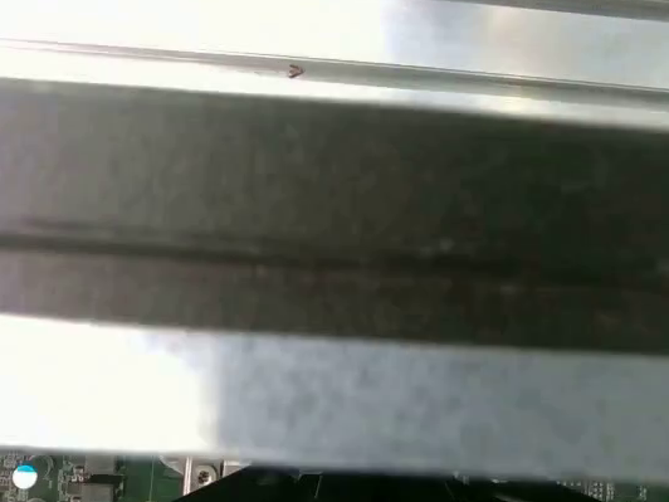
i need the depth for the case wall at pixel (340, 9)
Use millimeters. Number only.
206
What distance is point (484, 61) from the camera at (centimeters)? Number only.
20.9
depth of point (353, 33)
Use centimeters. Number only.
20.6
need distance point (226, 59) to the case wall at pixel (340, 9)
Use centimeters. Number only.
5.2
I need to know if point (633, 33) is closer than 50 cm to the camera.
yes
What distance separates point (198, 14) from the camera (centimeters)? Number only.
20.3
